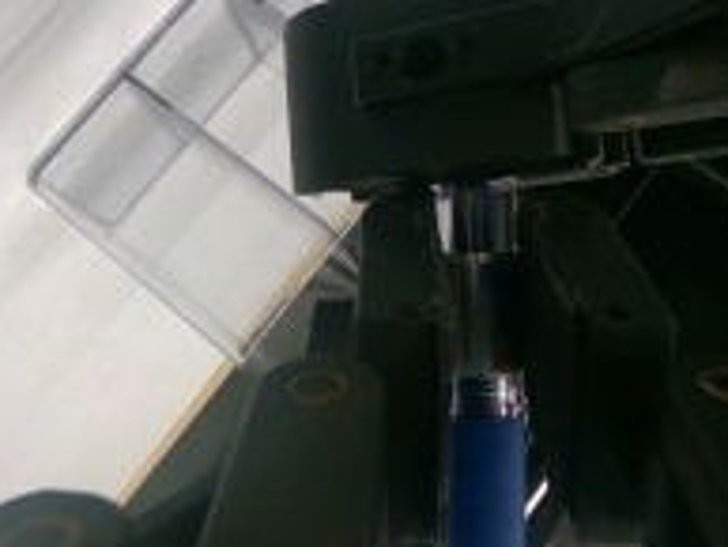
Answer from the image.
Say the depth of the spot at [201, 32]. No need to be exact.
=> approx. 25 cm
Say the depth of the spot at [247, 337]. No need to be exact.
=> approx. 21 cm
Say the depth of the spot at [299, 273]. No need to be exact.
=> approx. 22 cm
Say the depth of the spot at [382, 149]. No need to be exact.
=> approx. 9 cm
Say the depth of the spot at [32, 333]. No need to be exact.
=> approx. 29 cm
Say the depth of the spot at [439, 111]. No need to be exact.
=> approx. 8 cm
